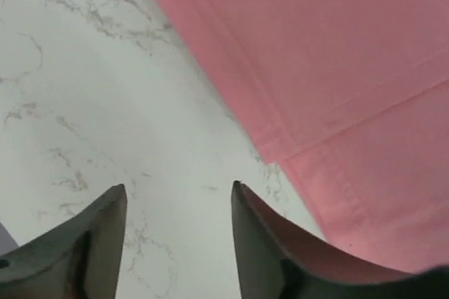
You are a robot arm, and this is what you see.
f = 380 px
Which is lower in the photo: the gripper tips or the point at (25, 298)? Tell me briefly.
The point at (25, 298) is lower in the photo.

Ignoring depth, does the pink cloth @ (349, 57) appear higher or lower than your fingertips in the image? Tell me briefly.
In the image, the pink cloth @ (349, 57) appears higher than the fingertips.

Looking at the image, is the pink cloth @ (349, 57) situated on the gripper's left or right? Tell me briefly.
Confirmed: right.

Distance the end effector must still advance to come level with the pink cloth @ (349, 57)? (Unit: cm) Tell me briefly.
Around 6.8 cm to go.

